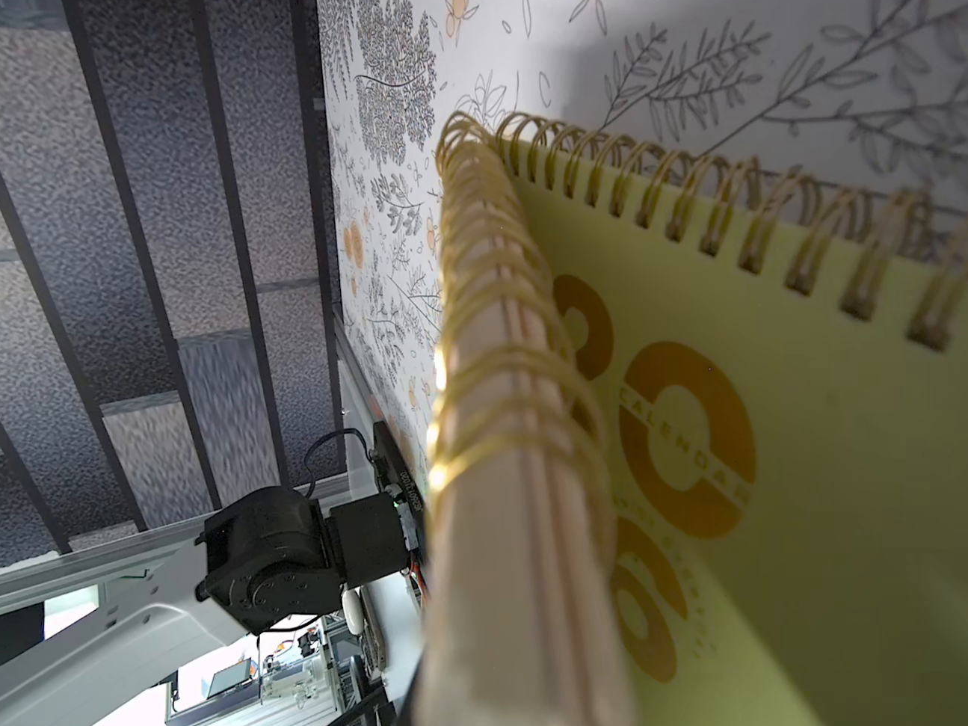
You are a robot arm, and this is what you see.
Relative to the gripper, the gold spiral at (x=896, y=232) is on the right.
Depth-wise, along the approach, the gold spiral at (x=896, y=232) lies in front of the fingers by 1.7 centimetres.
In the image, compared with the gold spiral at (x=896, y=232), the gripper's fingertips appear lower.
